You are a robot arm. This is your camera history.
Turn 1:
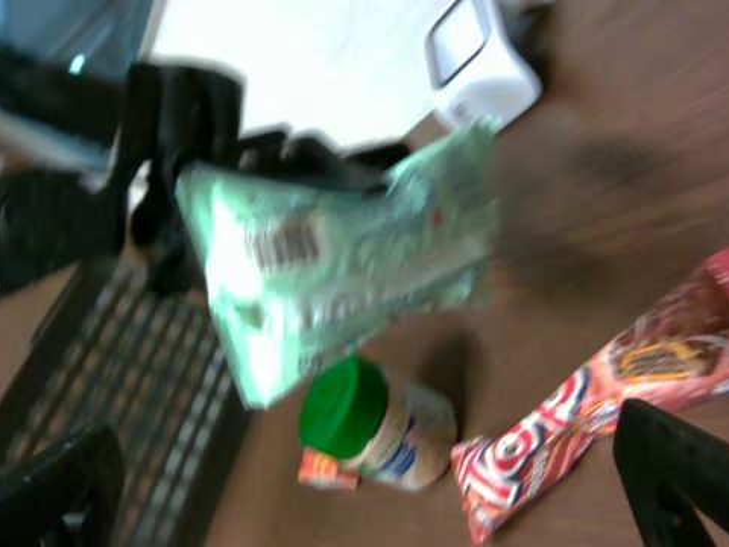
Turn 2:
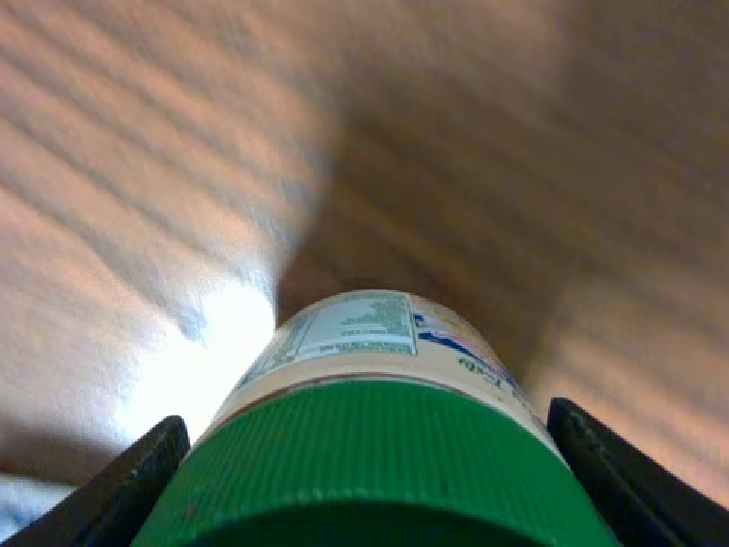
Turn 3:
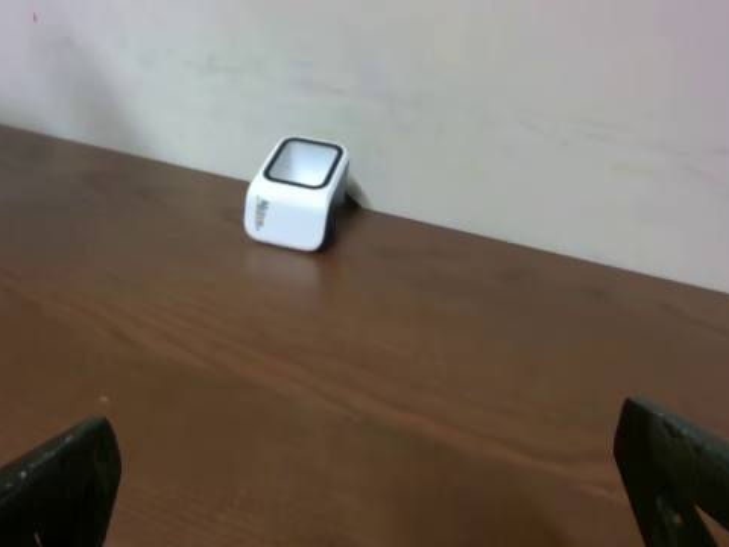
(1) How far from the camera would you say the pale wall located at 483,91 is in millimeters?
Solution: 539
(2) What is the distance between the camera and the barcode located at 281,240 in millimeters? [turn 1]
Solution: 153
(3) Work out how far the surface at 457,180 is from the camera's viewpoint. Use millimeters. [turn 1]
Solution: 179
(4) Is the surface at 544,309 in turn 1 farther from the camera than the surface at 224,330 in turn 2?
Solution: yes
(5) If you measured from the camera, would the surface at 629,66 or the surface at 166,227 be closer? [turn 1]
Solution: surface at 166,227
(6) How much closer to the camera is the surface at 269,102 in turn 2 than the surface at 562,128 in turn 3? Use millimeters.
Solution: 414
